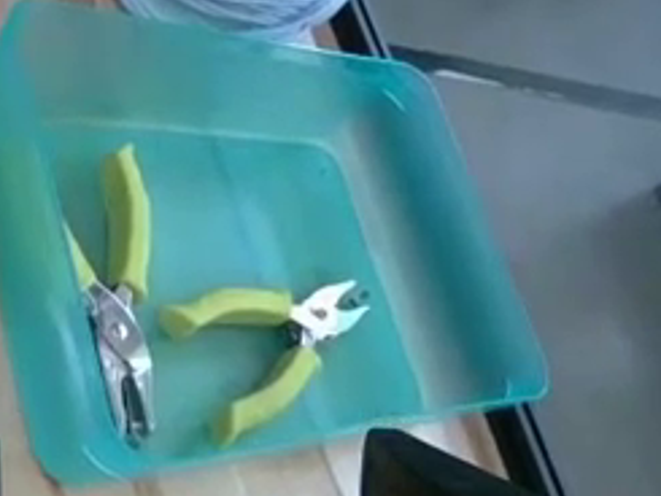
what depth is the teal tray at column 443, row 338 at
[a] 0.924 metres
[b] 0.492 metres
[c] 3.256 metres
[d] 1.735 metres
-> [b]
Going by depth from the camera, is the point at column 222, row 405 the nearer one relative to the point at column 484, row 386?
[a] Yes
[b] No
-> [a]
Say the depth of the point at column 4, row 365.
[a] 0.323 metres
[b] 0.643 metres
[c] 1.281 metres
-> [a]
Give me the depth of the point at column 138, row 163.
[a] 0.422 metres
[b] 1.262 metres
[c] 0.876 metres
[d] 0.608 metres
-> [a]
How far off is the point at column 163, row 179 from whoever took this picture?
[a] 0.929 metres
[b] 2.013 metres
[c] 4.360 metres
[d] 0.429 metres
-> [d]
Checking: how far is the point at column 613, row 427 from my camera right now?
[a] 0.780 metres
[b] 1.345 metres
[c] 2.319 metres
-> [c]
